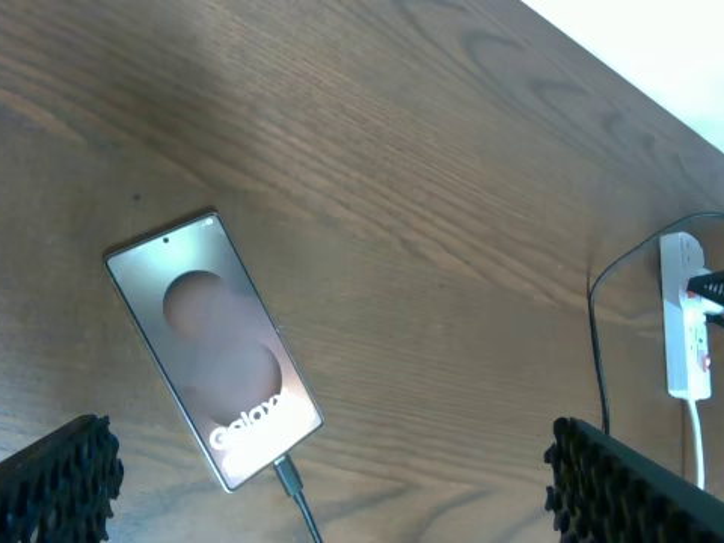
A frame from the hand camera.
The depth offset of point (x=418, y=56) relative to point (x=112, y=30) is 15.3 cm.
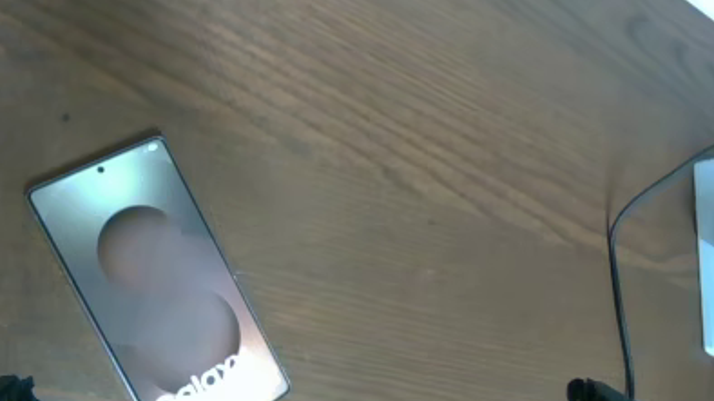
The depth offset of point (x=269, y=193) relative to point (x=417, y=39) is -9.9 cm.
